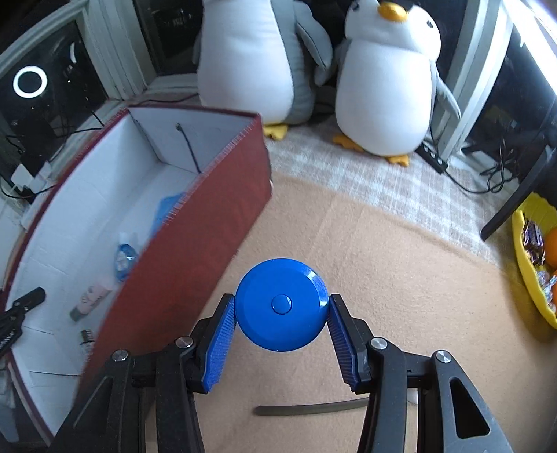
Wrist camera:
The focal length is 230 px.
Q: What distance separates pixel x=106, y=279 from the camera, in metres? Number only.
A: 0.20
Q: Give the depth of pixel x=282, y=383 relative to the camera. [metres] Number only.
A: 0.15
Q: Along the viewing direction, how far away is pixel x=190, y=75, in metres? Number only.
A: 0.41
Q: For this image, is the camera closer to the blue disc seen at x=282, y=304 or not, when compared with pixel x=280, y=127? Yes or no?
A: Yes
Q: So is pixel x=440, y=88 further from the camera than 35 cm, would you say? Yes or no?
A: No
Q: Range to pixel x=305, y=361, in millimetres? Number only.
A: 159
